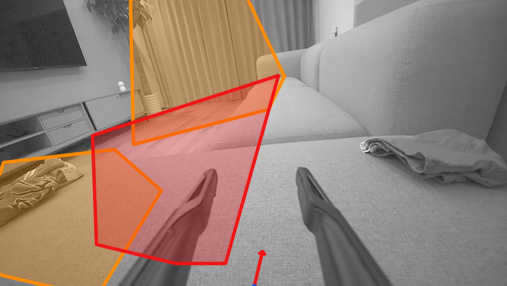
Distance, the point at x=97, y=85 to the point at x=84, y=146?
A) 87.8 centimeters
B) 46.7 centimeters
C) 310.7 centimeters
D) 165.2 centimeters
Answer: A
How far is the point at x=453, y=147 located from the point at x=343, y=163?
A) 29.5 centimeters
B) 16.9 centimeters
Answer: B
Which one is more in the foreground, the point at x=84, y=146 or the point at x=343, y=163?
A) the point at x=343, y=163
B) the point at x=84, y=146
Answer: A
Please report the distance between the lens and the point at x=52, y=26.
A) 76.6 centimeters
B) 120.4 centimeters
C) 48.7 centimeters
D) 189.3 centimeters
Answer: D
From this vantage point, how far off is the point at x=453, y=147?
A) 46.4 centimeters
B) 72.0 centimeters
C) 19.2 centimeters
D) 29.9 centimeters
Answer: D
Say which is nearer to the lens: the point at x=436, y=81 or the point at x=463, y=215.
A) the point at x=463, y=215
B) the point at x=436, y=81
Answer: A
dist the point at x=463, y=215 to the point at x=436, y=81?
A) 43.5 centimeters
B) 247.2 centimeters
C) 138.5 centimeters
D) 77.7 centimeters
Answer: A
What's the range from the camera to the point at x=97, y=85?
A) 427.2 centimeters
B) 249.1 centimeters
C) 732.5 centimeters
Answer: B
